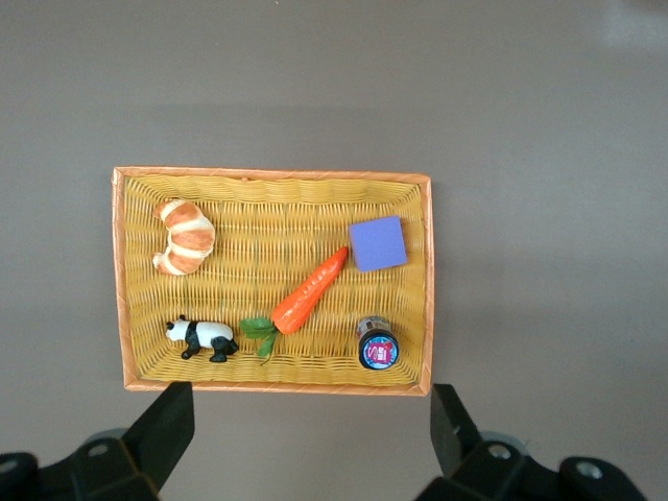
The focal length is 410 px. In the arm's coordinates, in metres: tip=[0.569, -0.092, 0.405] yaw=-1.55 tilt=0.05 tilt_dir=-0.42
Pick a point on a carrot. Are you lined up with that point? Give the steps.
Carrot: at (310, 290)
Spot straight below the gripper: (324, 289)
Offset right in the image ≈ -0.018 m
Offset up in the image ≈ -0.002 m
Image right, in the arm's axes = (cos(yaw), sin(yaw)) = (cos(-1.55), sin(-1.55)) = (0.021, -1.000)
Image up, in the arm's axes = (-sin(yaw), cos(yaw)) = (1.000, 0.021)
Move = offset right × image right + offset up × image up = -0.018 × (0.021, -1.000) + (-0.002) × (1.000, 0.021) = (-0.002, 0.018) m
New position = tip + move = (0.569, -0.092) + (-0.002, 0.018) = (0.567, -0.074) m
Length of the move = √((-0.002)² + 0.018²) = 0.018 m
Lined up (within 0.02 m)? 0.018 < 0.02, so yes
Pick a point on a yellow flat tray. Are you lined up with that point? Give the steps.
Yellow flat tray: at (271, 209)
Spot straight below the gripper: (324, 289)
Offset right in the image ≈ -0.070 m
Offset up in the image ≈ 0.108 m
Image right, in the arm's axes = (cos(yaw), sin(yaw)) = (cos(-1.55), sin(-1.55)) = (0.021, -1.000)
Image up, in the arm's axes = (-sin(yaw), cos(yaw)) = (1.000, 0.021)
Move = offset right × image right + offset up × image up = -0.070 × (0.021, -1.000) + 0.108 × (1.000, 0.021) = (0.107, 0.072) m
New position = tip + move = (0.569, -0.092) + (0.107, 0.072) = (0.676, -0.020) m
Length of the move = √(0.107² + 0.072²) = 0.129 m
Lined up (within 0.02 m)? 0.129 ≥ 0.02, so no
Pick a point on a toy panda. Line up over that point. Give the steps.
Toy panda: at (204, 336)
Spot straight below the gripper: (324, 289)
Offset right in the image ≈ -0.161 m
Offset up in the image ≈ -0.060 m
Image right, in the arm's axes = (cos(yaw), sin(yaw)) = (cos(-1.55), sin(-1.55)) = (0.021, -1.000)
Image up, in the arm's axes = (-sin(yaw), cos(yaw)) = (1.000, 0.021)
Move = offset right × image right + offset up × image up = -0.161 × (0.021, -1.000) + (-0.060) × (1.000, 0.021) = (-0.063, 0.160) m
New position = tip + move = (0.569, -0.092) + (-0.063, 0.160) = (0.506, 0.068) m
Length of the move = √((-0.063)² + 0.160²) = 0.172 m
Lined up to begin with (within 0.02 m)? 0.172 ≥ 0.02, so no
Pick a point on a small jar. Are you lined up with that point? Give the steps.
Small jar: at (378, 344)
Spot straight below the gripper: (324, 289)
Offset right in the image ≈ 0.065 m
Offset up in the image ≈ -0.062 m
Image right, in the arm's axes = (cos(yaw), sin(yaw)) = (cos(-1.55), sin(-1.55)) = (0.021, -1.000)
Image up, in the arm's axes = (-sin(yaw), cos(yaw)) = (1.000, 0.021)
Move = offset right × image right + offset up × image up = 0.065 × (0.021, -1.000) + (-0.062) × (1.000, 0.021) = (-0.061, -0.066) m
New position = tip + move = (0.569, -0.092) + (-0.061, -0.066) = (0.508, -0.158) m
Length of the move = √((-0.061)² + (-0.066)²) = 0.090 m
Lined up (within 0.02 m)? 0.090 ≥ 0.02, so no
